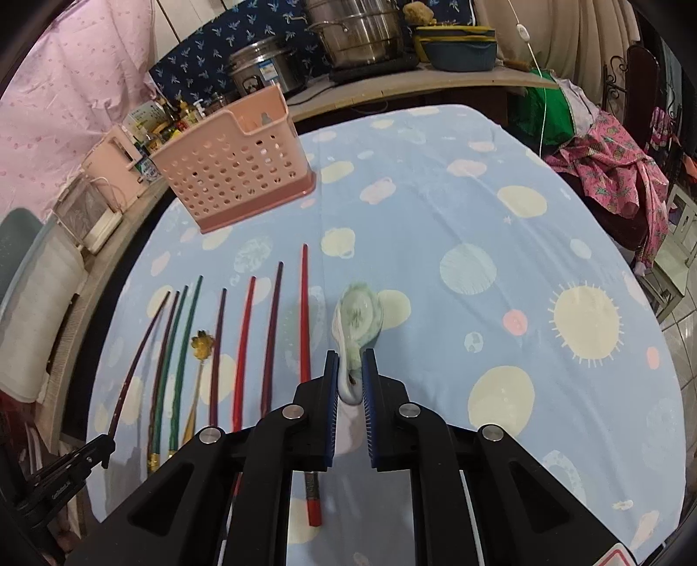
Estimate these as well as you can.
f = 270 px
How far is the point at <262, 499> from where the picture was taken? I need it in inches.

approximately 1.7 inches

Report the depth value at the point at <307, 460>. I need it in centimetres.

approximately 6.5 centimetres

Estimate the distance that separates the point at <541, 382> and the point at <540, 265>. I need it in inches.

approximately 3.7 inches

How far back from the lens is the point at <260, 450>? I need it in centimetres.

approximately 5.8 centimetres

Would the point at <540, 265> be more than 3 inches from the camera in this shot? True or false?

true

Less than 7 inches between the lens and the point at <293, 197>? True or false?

false

